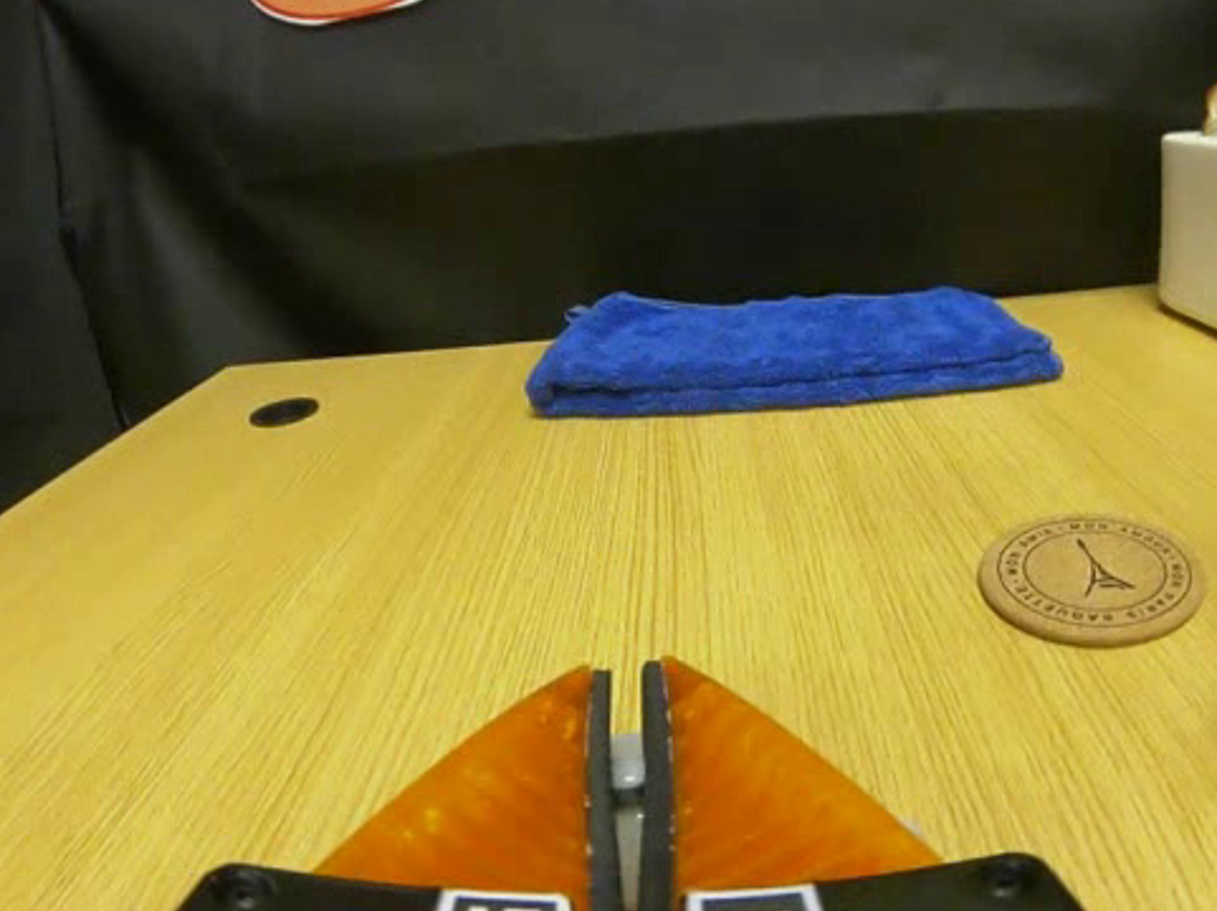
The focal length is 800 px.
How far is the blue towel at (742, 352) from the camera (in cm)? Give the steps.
Real span ≈ 32.6 cm
Endpoints: (541, 357), (1050, 345)
Span in pixels = √((1050 − 541)² + (357 − 345)²) = 509 px
Distance = focal length × real span ÷ span in pixels = 800 × 32.6 ÷ 509 = 51.2 cm
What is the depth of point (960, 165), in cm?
56.2
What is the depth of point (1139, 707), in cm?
17.9
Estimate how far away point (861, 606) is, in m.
0.264
